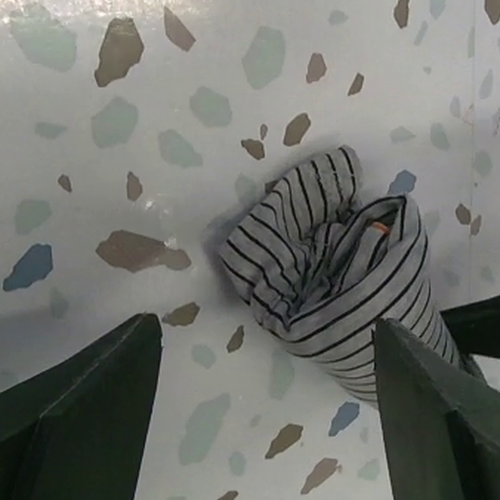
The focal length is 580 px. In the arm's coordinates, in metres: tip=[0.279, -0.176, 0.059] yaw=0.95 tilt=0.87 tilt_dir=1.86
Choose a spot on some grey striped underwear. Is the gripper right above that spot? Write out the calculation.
Grey striped underwear: at (323, 265)
Spot straight below the gripper: (180, 283)
Gap right in the image ≈ 0.042 m
Gap up in the image ≈ 0.004 m
Image right, in the arm's axes = (cos(yaw), sin(yaw)) = (cos(0.95), sin(0.95)) = (0.582, 0.813)
Image up, in the arm's axes = (-sin(yaw), cos(yaw)) = (-0.813, 0.582)
Move = gap right × image right + gap up × image up = 0.042 × (0.582, 0.813) + 0.004 × (-0.813, 0.582) = (0.021, 0.036) m
Target = tip + move = (0.279, -0.176) + (0.021, 0.036) = (0.300, -0.140) m
Length of the move = √(0.021² + 0.036²) = 0.042 m
Lined up (within 0.02 m)? 0.042 ≥ 0.02, so no
